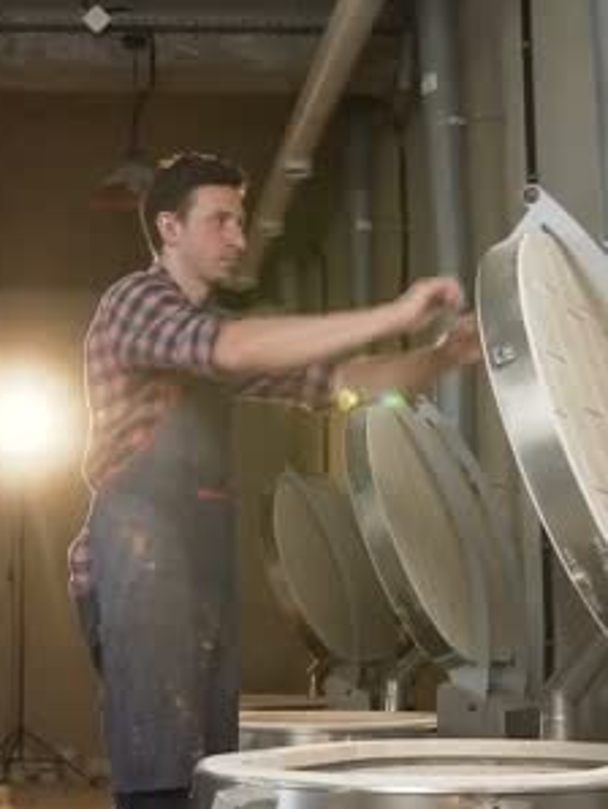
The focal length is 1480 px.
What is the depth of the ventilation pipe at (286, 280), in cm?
827.3
